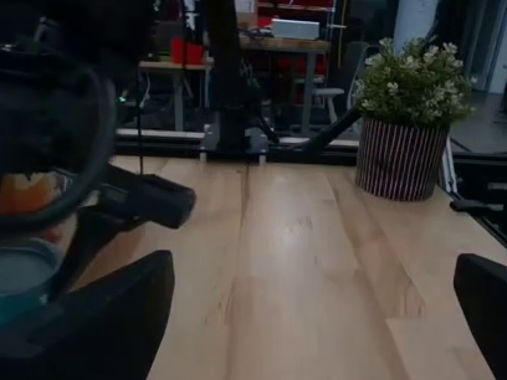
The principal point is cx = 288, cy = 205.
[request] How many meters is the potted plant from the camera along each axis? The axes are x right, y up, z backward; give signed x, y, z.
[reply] (0.171, 0.157, -0.546)
